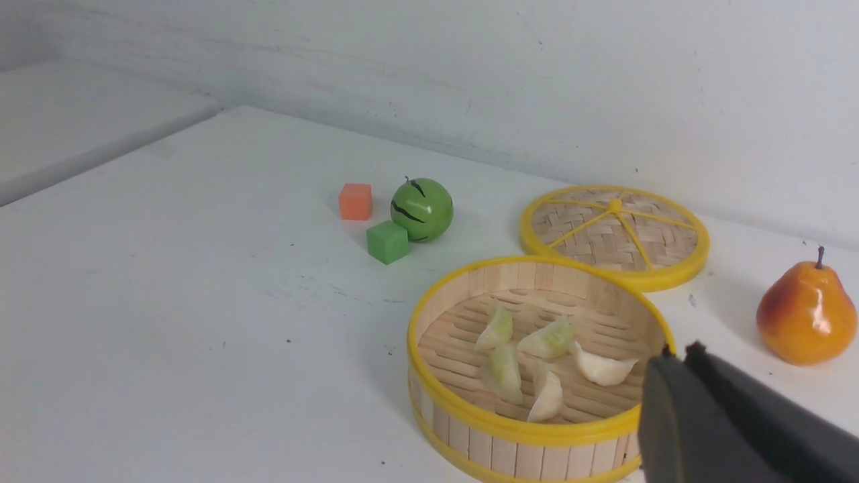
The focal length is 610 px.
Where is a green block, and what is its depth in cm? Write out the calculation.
Location: (386, 235)
Opposite edges: (367, 251), (406, 233)
Size in the image = sqrt((406 - 367)^2 + (251 - 233)^2) = 43 px
True size: about 5.3 cm
Depth = focal length * true size / size in the image = 610 * 5.3 / 43 = 75.2 cm
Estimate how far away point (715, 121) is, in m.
0.757
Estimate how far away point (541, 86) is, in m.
0.857
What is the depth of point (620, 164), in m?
0.850
